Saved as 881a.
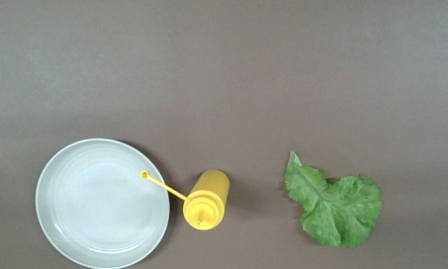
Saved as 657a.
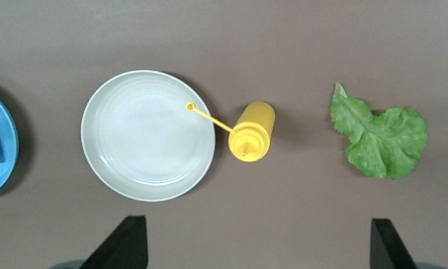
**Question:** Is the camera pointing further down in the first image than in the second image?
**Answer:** No.

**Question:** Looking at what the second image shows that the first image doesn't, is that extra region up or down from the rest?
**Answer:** Down.

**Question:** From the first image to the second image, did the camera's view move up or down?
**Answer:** Down.

